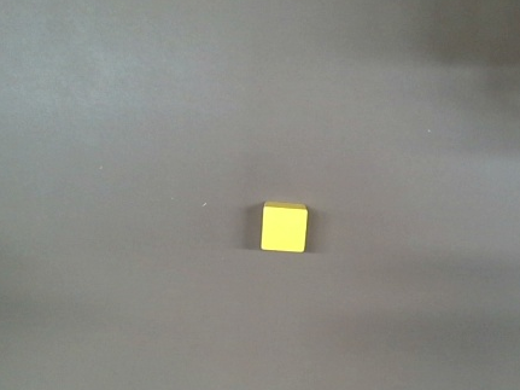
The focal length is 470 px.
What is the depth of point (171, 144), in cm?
55.7
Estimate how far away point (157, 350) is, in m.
0.614
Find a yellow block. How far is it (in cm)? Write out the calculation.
Pixel: (285, 220)
Opposite edges: (283, 250), (286, 203)
Apparent size = √((286 - 283)² + (250 - 203)²) = 47 px
Physical size ≈ 5.4 cm
Distance = focal length · physical size / apparent size = 470 · 5.4 / 47 = 54.0 cm
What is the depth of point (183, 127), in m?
0.553
